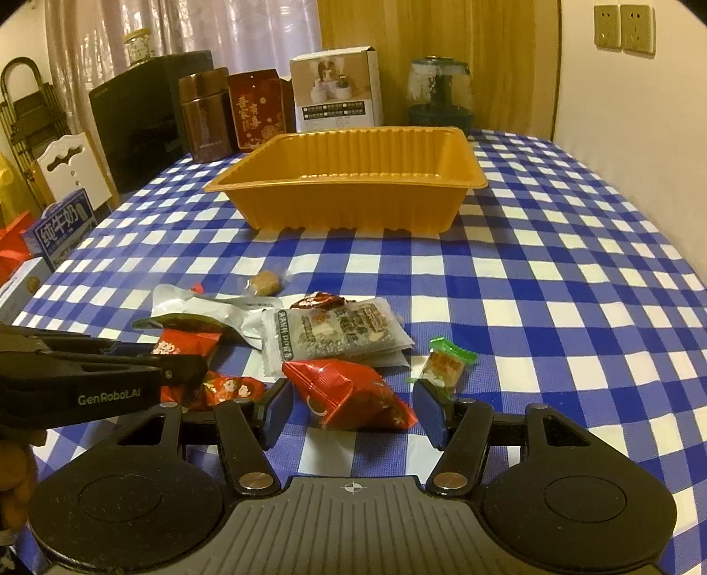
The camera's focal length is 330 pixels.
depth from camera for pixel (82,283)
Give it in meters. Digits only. 0.310
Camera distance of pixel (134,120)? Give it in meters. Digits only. 0.682
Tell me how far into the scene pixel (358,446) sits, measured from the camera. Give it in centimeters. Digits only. 16.5
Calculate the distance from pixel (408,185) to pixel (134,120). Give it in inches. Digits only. 35.2
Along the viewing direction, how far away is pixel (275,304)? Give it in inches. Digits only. 9.8
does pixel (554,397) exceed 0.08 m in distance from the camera Yes.
